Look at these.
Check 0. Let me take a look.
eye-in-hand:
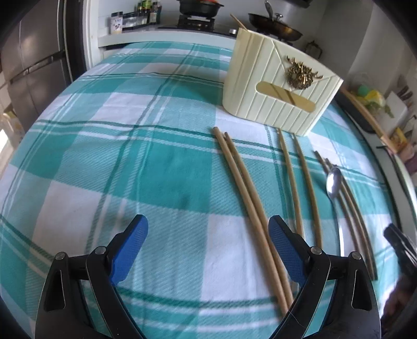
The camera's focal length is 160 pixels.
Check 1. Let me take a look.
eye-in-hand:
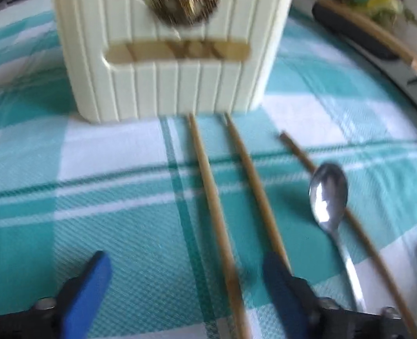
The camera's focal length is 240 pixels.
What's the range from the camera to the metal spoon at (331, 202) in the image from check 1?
Looks like 14.1 cm.
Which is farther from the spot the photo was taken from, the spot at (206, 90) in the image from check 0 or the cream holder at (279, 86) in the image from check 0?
The spot at (206, 90) in the image from check 0 is more distant.
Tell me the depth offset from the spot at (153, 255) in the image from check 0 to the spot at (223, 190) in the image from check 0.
The spot at (223, 190) in the image from check 0 sits 4.5 cm further back.
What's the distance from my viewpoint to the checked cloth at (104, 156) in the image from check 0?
Depth: 14.7 cm.
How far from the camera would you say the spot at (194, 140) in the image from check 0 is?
Roughly 18.2 cm.
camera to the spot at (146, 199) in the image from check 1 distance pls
Depth: 13.9 cm.
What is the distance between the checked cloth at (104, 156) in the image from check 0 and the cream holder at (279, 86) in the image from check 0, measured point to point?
Approximately 22.5 cm.
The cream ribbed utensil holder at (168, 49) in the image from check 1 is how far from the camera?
It's about 13.9 cm away.
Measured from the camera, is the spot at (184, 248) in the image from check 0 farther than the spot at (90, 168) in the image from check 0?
no
